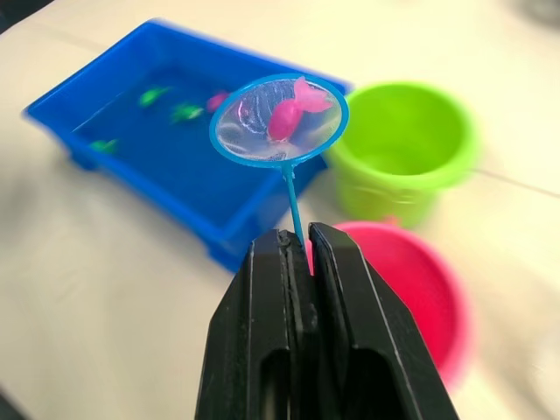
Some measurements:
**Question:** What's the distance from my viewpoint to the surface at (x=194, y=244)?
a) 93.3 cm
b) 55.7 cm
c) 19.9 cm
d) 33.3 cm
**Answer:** d

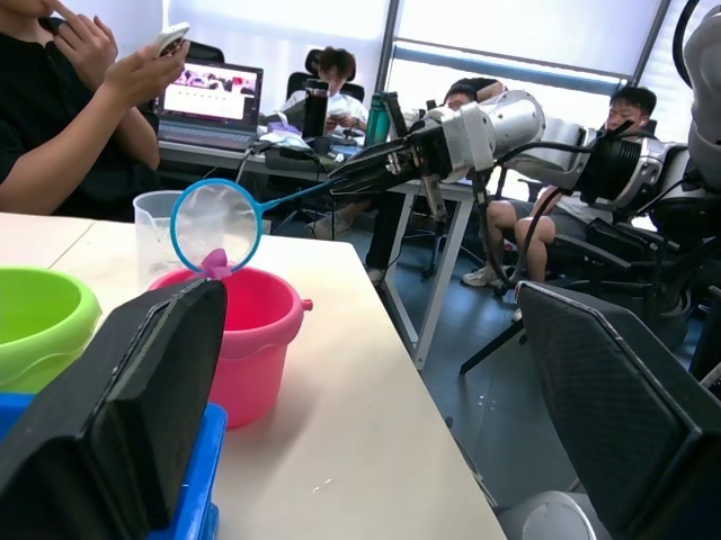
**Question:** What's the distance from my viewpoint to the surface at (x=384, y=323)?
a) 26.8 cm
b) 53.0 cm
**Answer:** b

